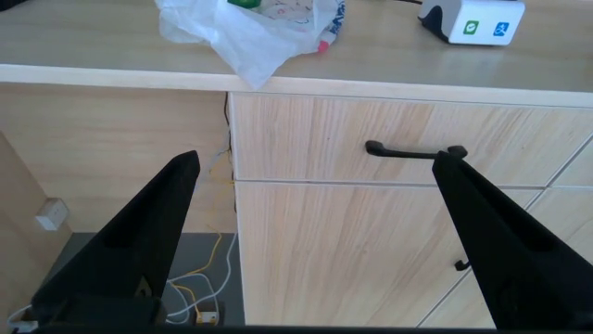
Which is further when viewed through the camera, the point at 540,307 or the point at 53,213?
the point at 53,213

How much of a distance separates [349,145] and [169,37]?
0.22m

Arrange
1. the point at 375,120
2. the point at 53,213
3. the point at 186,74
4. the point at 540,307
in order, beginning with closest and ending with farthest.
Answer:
the point at 540,307 < the point at 186,74 < the point at 375,120 < the point at 53,213

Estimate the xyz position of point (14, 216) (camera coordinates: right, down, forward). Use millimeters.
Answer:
(-864, 137, 946)

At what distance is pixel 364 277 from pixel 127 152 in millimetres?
799

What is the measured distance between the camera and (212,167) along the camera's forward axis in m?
1.01

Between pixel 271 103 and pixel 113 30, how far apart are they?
9.12 inches

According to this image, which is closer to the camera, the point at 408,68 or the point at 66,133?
the point at 408,68

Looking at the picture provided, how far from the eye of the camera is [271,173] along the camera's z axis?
0.39 meters

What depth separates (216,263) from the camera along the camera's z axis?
1164 millimetres

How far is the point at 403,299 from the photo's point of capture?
2.214ft

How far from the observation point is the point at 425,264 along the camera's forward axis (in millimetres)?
574

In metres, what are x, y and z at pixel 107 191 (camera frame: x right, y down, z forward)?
(-0.659, 0.069, 1.079)

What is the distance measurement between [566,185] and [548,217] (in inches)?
2.96

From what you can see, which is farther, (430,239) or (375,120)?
(430,239)

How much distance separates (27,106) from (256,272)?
79.8cm

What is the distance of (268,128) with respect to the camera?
345mm

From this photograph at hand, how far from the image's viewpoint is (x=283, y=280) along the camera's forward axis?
595 millimetres

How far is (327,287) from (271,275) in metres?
0.12

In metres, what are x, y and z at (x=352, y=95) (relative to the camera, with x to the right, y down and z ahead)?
(0.059, -0.079, 0.318)

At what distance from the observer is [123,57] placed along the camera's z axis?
31.9cm

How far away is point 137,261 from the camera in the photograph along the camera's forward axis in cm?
7.8

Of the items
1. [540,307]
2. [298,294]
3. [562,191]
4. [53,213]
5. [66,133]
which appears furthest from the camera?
[53,213]
